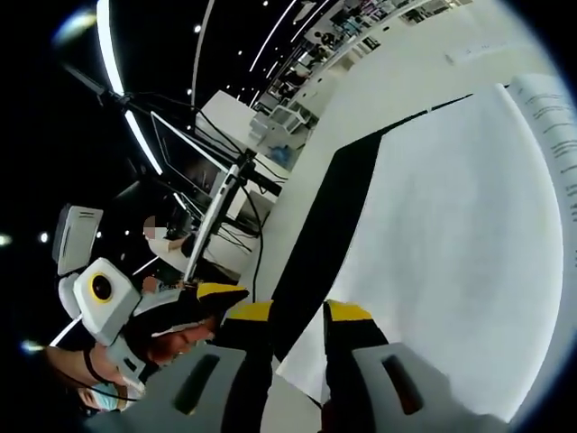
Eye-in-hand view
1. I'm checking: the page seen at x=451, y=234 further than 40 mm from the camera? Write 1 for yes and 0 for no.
1
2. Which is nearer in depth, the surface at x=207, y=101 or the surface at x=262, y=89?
the surface at x=207, y=101
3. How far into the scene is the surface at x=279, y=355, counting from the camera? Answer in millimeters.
around 171 mm
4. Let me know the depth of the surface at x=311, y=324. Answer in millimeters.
around 163 mm
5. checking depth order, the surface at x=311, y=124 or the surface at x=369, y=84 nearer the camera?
the surface at x=369, y=84
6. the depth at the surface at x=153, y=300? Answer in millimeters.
around 146 mm
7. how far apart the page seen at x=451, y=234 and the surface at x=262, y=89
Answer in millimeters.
around 5741 mm
